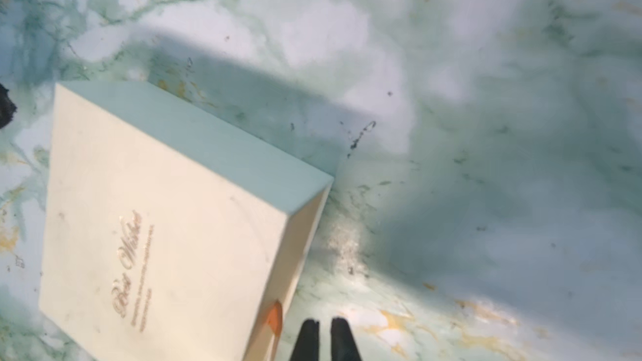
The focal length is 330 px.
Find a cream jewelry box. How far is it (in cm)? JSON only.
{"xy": [183, 210], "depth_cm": 9.9}
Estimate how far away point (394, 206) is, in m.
0.112
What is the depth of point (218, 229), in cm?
9.6
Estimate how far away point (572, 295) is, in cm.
9.7
